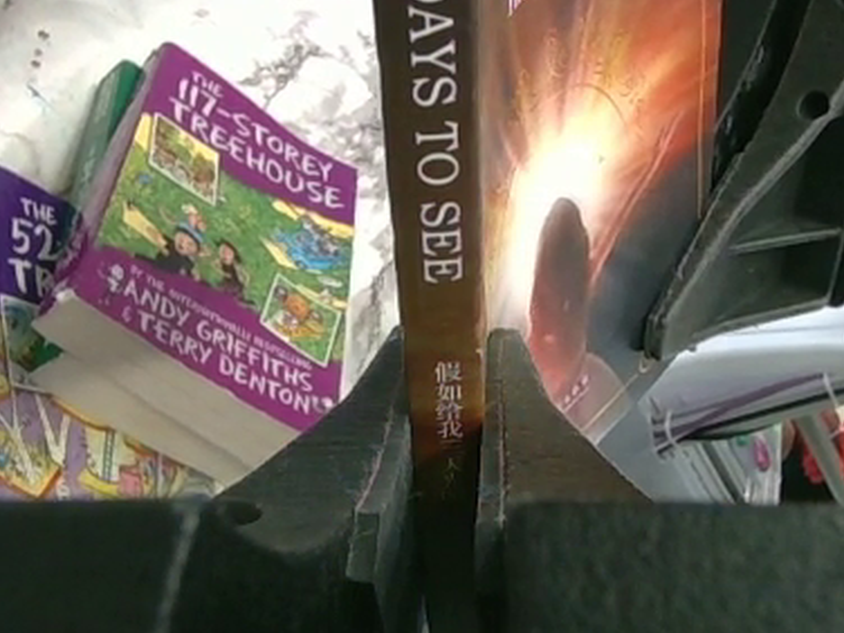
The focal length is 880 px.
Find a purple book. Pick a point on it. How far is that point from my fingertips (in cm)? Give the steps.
Where the fingertips would meet: at (461, 346), depth ≈ 14.9 cm
Purple book: at (212, 245), depth ≈ 39.6 cm
Ahead = object depth − fingertip depth = 39.6 − 14.9 = 24.7 cm
Right of the fingertips ≈ -12.4 cm
Down from the fingertips ≈ -1.4 cm
Straight-line distance = √(ahead² + right² + down²) = √(24.7² + (-12.4)² + (-1.4)²) = 27.7 cm
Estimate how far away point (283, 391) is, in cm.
37.9
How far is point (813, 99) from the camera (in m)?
0.24
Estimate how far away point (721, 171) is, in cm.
24.9
